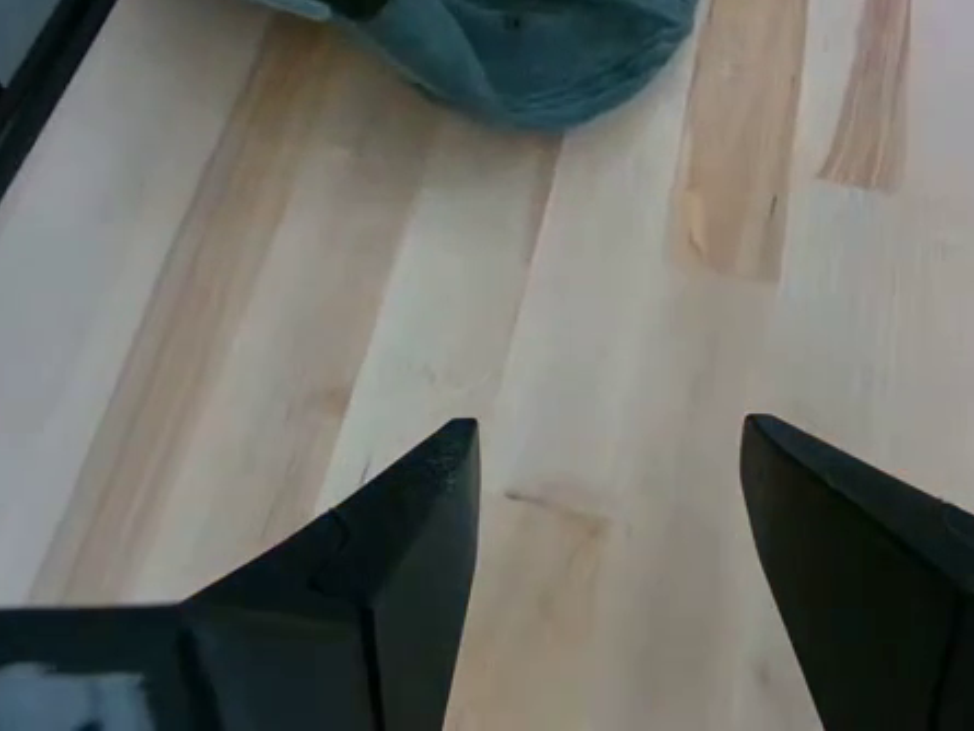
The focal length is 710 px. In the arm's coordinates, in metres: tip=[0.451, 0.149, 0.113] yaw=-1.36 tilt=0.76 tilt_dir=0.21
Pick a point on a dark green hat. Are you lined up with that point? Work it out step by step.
Dark green hat: pixel (528, 29)
Spot straight below the gripper: (590, 551)
Error right in the picture: about -0.023 m
Error up in the picture: about 0.194 m
Picture right, in the arm's axes = (cos(yaw), sin(yaw)) = (cos(-1.36), sin(-1.36)) = (0.209, -0.978)
Picture up, in the arm's axes = (-sin(yaw), cos(yaw)) = (0.978, 0.209)
Move = error right * picture right + error up * picture up = -0.023 * (0.209, -0.978) + 0.194 * (0.978, 0.209) = (0.185, 0.063) m
Goal = tip + move = (0.451, 0.149) + (0.185, 0.063) = (0.636, 0.212) m
Length of the move = sqrt(0.185^2 + 0.063^2) = 0.195 m
Lined up (within 0.02 m)? 0.195 >= 0.02, so no
